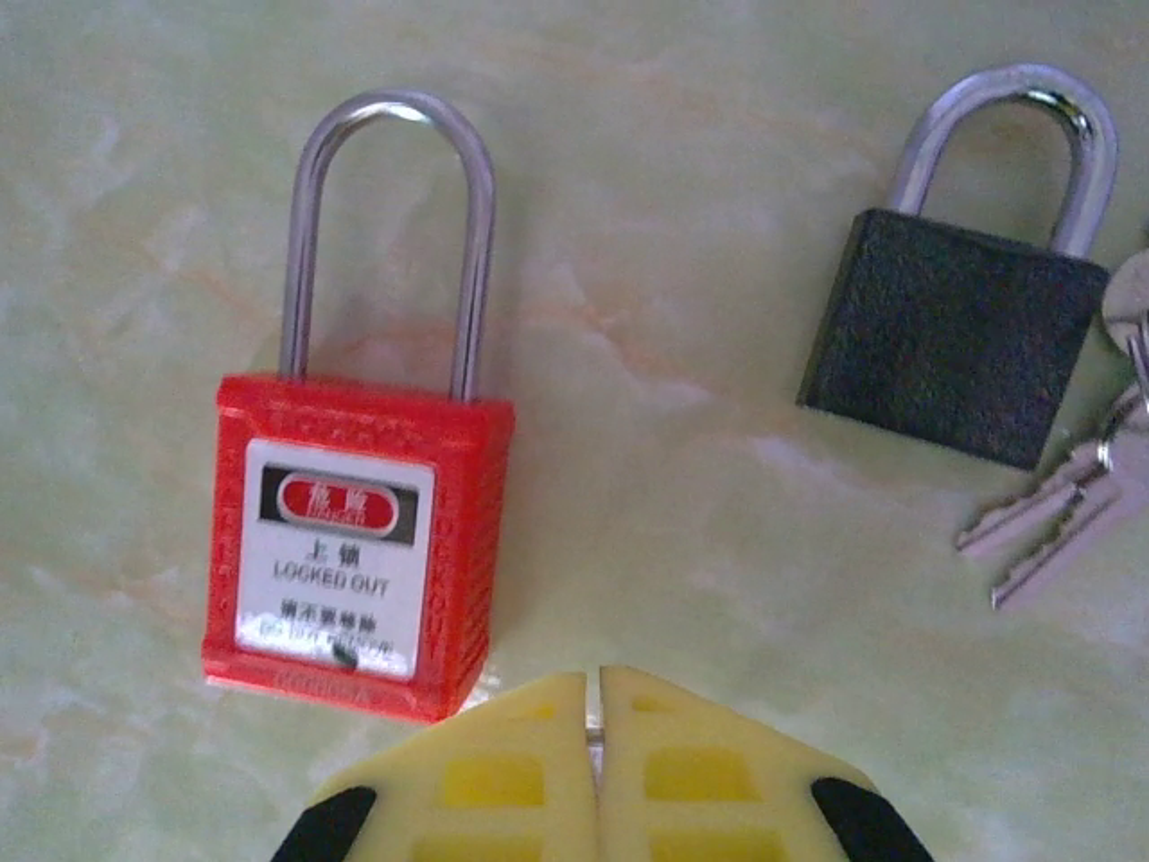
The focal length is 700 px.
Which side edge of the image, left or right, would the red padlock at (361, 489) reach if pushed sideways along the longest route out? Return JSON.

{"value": "right"}

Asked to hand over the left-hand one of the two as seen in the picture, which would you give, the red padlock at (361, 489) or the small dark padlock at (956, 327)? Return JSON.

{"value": "the red padlock"}

